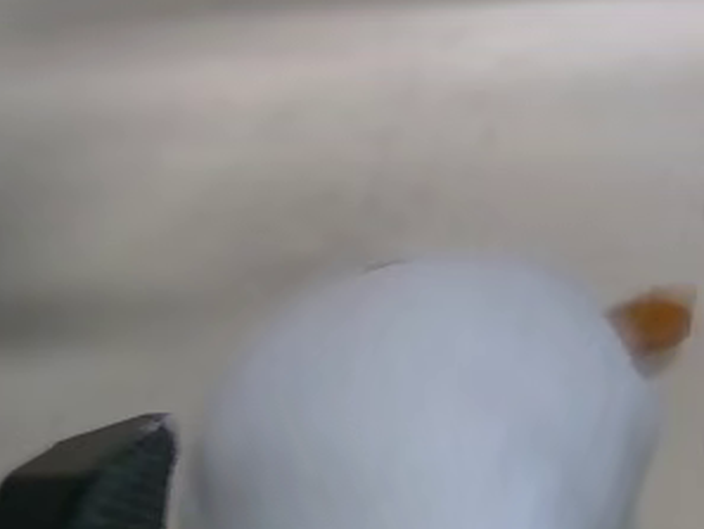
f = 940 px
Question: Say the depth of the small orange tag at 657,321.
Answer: 15 cm

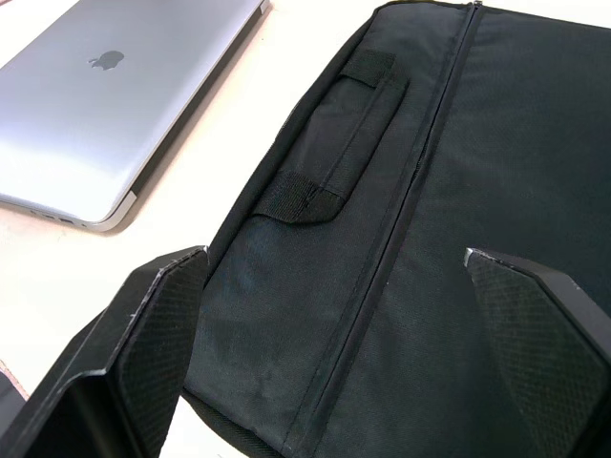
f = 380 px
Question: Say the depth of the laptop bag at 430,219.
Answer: 22 cm

